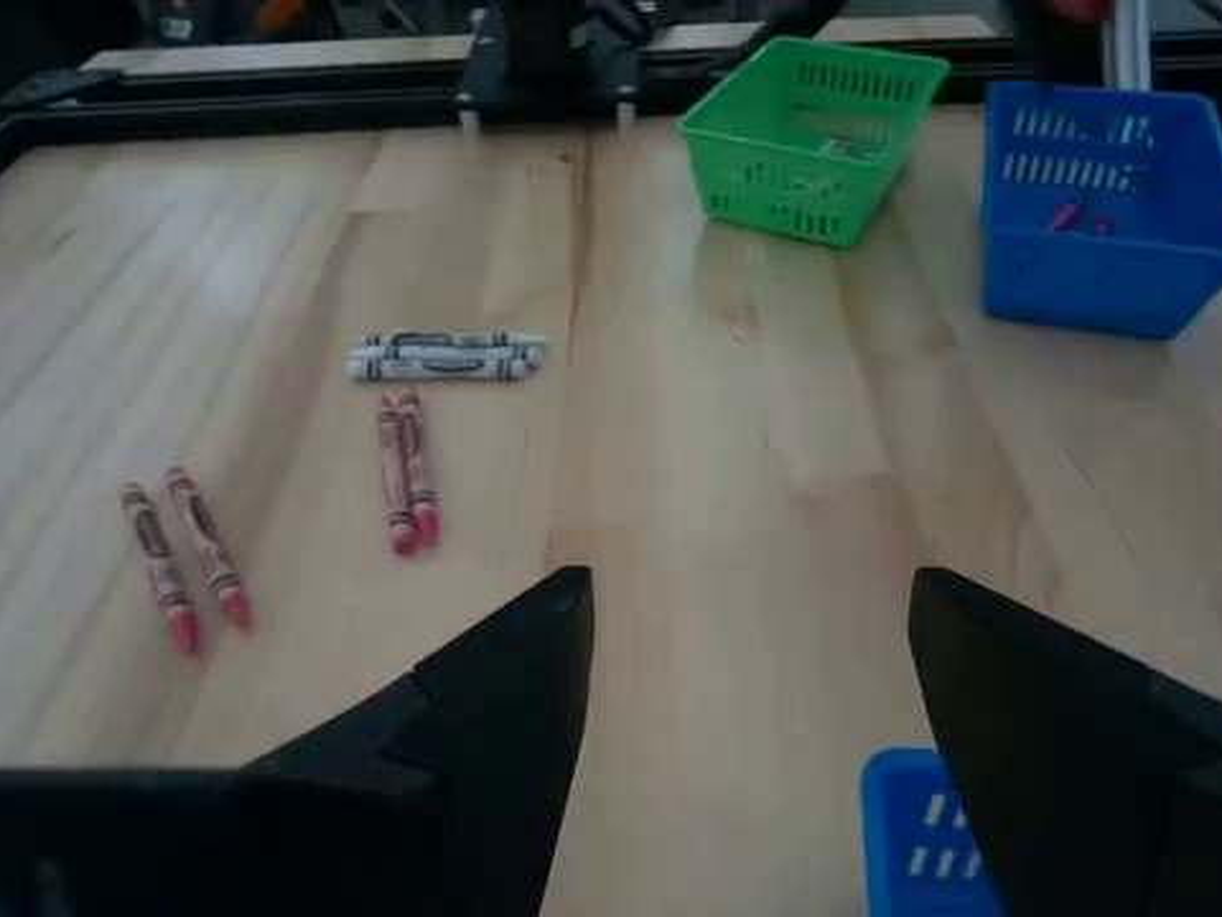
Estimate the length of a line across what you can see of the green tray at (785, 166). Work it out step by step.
Actual size ≈ 11.7 cm
Opposite edges: (691, 111), (905, 156)
Size in the image = √((905 − 691)² + (156 − 111)²) = 219 px
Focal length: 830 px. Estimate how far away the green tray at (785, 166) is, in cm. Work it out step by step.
Depth = focal length × actual size / size in the image = 830 × 11.7 / 219 = 44.3 cm
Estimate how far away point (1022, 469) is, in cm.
33.0
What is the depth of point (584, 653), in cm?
9.7
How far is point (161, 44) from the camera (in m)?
1.81
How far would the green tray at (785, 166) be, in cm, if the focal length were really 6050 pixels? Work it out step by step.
Depth = focal length × actual size / size in the image = 6050 × 11.7 / 219 = 323.2 cm
